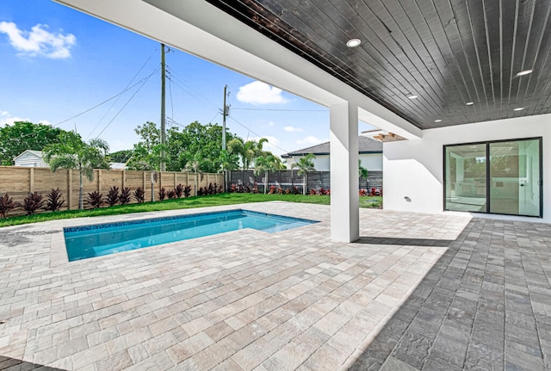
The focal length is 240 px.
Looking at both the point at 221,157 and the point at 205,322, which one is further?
the point at 221,157

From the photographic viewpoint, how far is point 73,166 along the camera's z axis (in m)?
8.80

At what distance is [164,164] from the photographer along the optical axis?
13867 millimetres

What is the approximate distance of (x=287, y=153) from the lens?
75.1ft

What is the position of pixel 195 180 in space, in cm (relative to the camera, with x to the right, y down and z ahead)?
(-501, -32, 1517)

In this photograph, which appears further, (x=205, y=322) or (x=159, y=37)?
(x=159, y=37)

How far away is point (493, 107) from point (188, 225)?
9166 mm

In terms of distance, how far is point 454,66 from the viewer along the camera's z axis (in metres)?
3.76

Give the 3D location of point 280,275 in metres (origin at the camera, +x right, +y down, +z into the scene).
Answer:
(0.06, 1.16, 3.10)

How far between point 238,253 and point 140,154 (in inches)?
513

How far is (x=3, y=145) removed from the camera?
65.7 feet

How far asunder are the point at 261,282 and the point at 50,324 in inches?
76.4

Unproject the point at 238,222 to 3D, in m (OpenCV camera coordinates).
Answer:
(-1.31, 1.32, 8.62)

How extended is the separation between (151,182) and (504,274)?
13239 mm

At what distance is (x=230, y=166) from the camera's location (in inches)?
705

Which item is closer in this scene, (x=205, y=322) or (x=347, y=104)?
(x=205, y=322)

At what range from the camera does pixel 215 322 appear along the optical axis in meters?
2.09

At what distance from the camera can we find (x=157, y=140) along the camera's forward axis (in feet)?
78.7

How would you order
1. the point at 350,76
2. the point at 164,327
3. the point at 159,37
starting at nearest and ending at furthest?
the point at 164,327
the point at 159,37
the point at 350,76

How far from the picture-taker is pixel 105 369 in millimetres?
1548

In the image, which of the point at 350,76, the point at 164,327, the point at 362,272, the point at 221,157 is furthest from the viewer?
the point at 221,157

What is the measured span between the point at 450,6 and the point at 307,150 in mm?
20151

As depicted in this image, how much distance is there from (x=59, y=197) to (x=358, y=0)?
11045mm
